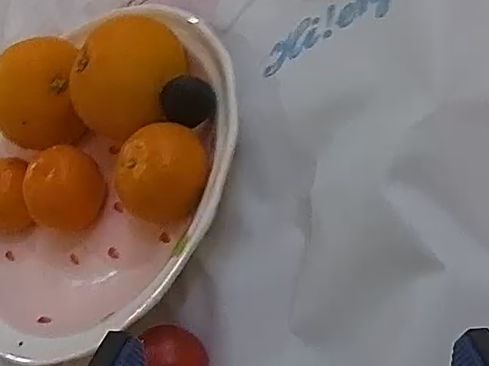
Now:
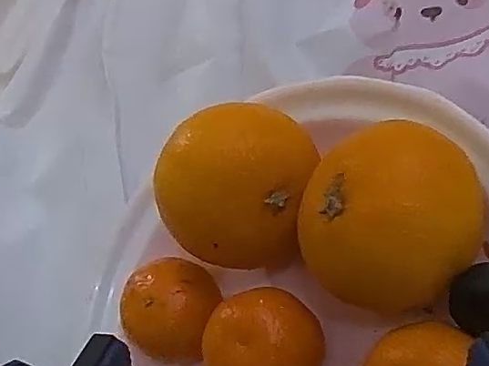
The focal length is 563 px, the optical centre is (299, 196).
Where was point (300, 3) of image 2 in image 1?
out of view
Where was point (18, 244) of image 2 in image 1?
out of view
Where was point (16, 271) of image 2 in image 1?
out of view
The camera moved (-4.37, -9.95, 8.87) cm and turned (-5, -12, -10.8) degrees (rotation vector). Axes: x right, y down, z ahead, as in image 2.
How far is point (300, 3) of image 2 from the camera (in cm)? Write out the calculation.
In image 1: out of view, so can't triangulate
Depth by eye ≈ 26.1 cm
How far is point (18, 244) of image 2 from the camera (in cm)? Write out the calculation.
In image 1: out of view, so can't triangulate
Depth by eye ≈ 29.0 cm
